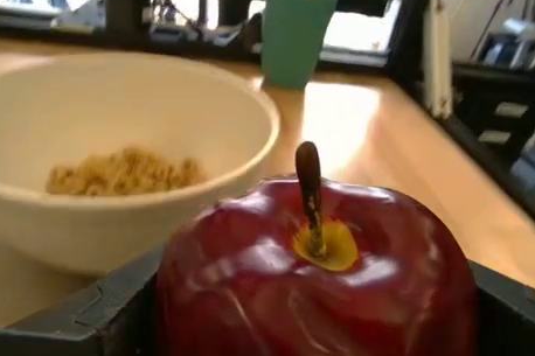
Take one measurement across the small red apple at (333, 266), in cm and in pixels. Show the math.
True size ≈ 6.0 cm
Edges: (160, 266), (469, 266)
Size in the image = 469 − 160 = 309 px
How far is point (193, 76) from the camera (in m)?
0.238
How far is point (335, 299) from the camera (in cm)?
6.1
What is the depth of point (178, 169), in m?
0.247
